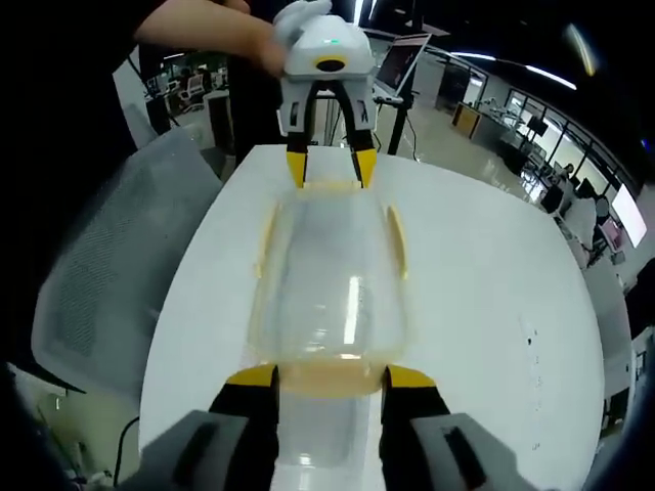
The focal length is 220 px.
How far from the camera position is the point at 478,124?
289.1 cm

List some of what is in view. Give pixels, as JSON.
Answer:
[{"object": "grey mesh chair", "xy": [113, 266]}, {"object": "container", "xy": [331, 269]}]

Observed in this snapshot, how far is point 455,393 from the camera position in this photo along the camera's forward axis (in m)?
0.199

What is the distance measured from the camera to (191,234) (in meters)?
0.324

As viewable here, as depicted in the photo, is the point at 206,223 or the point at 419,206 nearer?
the point at 206,223

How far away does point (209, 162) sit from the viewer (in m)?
0.945

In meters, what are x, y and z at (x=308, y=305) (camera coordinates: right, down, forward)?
(-0.018, 0.039, 0.188)

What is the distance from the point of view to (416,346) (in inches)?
9.33

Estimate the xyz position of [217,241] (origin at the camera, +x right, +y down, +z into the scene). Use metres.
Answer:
(-0.174, -0.031, 0.302)

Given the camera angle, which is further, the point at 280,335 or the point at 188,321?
the point at 188,321

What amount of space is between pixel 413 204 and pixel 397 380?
0.380 meters

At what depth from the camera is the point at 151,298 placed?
9.54 inches

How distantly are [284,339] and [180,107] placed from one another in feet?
21.700

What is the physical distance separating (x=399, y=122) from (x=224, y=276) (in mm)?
771

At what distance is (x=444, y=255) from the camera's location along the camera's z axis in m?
0.328

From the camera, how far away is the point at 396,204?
15.36 inches

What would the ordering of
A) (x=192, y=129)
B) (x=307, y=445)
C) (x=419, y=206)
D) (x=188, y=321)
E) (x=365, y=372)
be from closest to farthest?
(x=365, y=372) < (x=307, y=445) < (x=188, y=321) < (x=419, y=206) < (x=192, y=129)

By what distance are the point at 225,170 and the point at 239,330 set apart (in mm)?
1042
